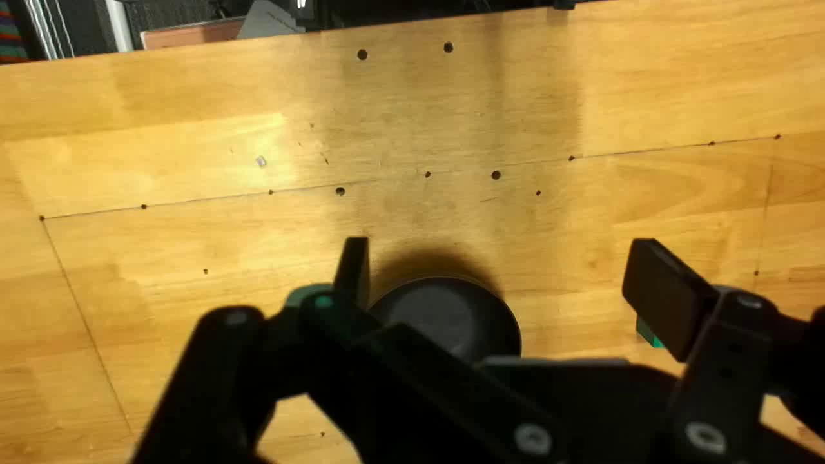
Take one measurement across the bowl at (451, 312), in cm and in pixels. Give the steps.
Physical size: about 14.8 cm
Edges: (395, 288), (521, 344)
Size in the image = sqrt((521 - 395)^2 + (344 - 288)^2) = 138 px
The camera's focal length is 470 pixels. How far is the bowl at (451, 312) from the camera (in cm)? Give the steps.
Distance from the camera = focal length * physical size / size in the image = 470 * 14.8 / 138 = 50.4 cm
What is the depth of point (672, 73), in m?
0.471
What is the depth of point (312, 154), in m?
0.480
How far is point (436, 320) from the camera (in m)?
0.537
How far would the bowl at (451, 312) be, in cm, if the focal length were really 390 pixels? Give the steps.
Distance from the camera = focal length * physical size / size in the image = 390 * 14.8 / 138 = 41.8 cm
